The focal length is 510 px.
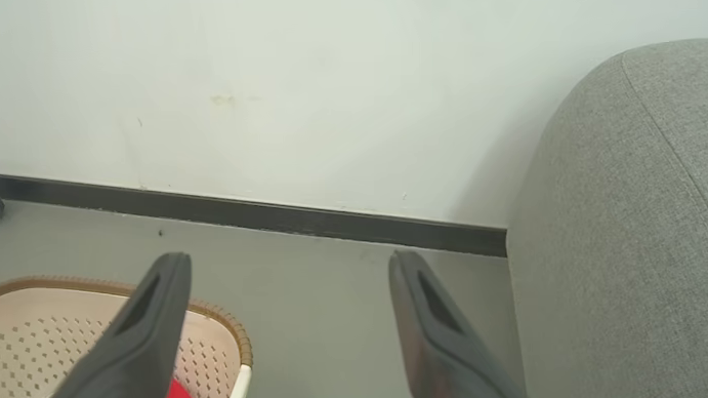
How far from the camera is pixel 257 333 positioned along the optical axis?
595mm

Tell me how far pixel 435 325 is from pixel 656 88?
0.366 m

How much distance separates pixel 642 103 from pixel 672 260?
5.75 inches

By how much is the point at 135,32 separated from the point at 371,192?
35.1 cm

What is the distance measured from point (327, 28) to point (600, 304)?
39.5 centimetres

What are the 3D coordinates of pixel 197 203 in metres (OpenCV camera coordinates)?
(-0.234, 0.007, 0.738)

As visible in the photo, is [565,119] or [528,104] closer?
[565,119]

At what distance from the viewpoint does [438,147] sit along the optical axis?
2.049ft

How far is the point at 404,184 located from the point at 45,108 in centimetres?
51.4

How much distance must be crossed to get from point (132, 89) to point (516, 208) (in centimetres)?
49.6

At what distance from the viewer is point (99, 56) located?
629 millimetres

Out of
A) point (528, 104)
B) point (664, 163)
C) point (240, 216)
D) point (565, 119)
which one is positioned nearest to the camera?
point (664, 163)

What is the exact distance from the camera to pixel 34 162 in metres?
0.754

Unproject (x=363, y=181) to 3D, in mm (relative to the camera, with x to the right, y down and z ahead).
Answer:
(12, -23, 672)

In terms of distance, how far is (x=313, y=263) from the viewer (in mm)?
689

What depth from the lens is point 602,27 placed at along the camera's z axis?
516mm

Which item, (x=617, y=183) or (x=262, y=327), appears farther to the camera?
(x=262, y=327)

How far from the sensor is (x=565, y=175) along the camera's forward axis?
42.4cm

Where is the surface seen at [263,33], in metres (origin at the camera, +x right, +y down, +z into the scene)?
(-0.102, -0.184, 0.577)

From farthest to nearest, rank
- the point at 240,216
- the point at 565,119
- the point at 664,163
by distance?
1. the point at 240,216
2. the point at 565,119
3. the point at 664,163

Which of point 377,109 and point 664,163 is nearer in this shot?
point 664,163

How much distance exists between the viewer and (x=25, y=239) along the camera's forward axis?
0.728 metres

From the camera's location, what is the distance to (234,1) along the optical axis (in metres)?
0.563
